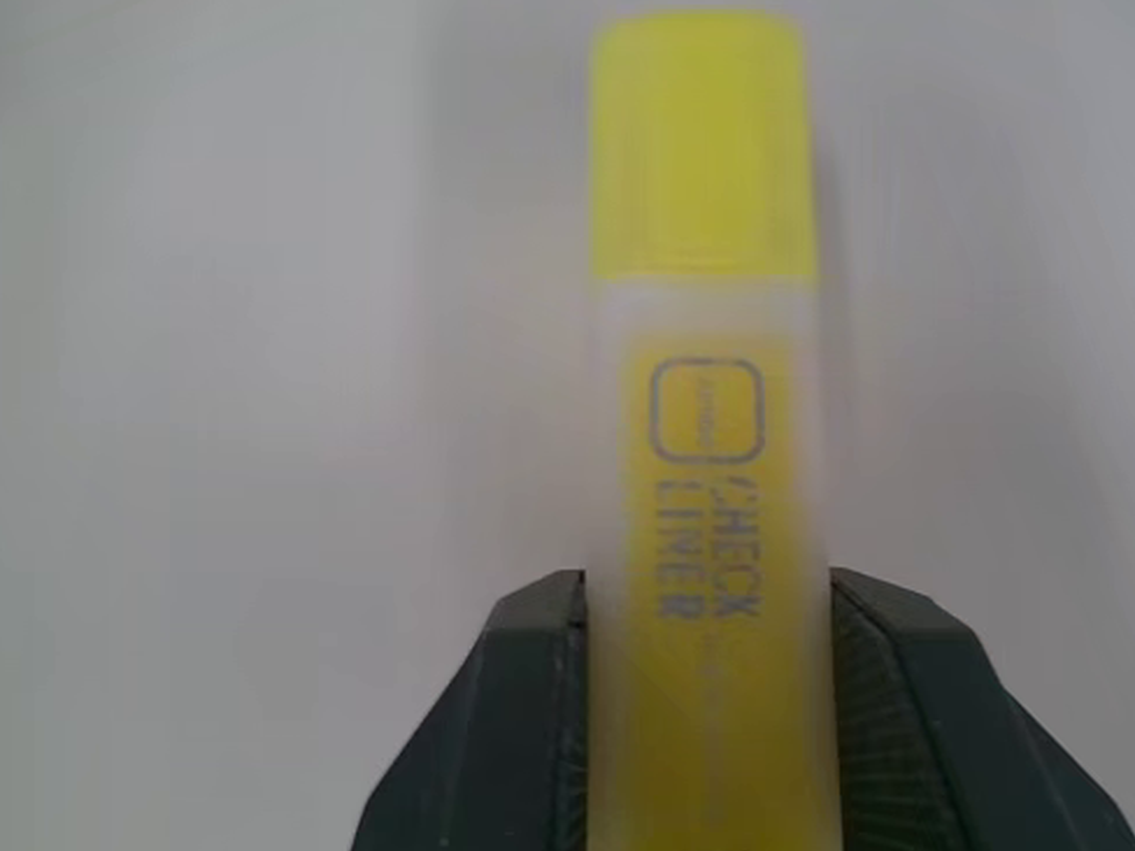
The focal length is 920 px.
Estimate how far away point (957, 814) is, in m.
0.061
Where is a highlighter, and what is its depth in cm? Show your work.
Pixel: (701, 535)
Endpoints: (601, 545), (819, 545)
Span in pixels = 819 - 601 = 218 px
Real span ≈ 2.0 cm
Depth = focal length × real span / span in pixels = 920 × 2.0 / 218 = 8.4 cm
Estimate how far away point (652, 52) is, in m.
0.097
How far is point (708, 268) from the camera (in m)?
0.090
